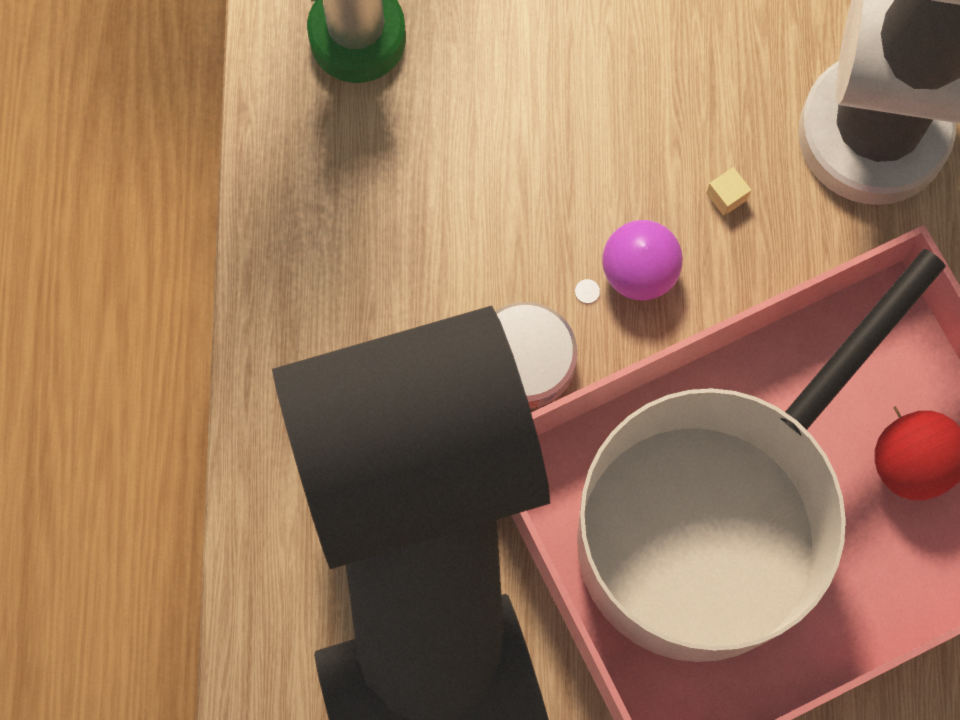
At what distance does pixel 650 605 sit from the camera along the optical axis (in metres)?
1.490

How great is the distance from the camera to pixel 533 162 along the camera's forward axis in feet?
5.237

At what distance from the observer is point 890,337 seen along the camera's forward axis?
1552 mm

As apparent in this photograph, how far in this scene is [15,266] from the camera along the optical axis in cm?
235.5

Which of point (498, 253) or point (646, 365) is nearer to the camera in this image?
point (646, 365)

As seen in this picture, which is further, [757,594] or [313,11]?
[313,11]

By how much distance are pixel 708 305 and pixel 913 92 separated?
26.2 cm

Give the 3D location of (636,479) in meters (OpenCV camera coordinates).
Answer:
(0.128, 0.098, 1.517)

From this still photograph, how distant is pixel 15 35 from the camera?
243.8 centimetres

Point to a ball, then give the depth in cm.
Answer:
[642,260], 150.5 cm

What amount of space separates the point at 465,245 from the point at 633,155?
0.546 feet

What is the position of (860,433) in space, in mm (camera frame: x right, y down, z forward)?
(315, 61, 1531)

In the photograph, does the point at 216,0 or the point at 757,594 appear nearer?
the point at 757,594

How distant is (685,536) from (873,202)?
333 millimetres

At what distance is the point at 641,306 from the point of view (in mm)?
1563

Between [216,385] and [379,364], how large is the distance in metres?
0.695

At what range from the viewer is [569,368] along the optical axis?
1.513m

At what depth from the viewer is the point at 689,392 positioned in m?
1.422

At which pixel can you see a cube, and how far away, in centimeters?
[728,191], 156.2 centimeters
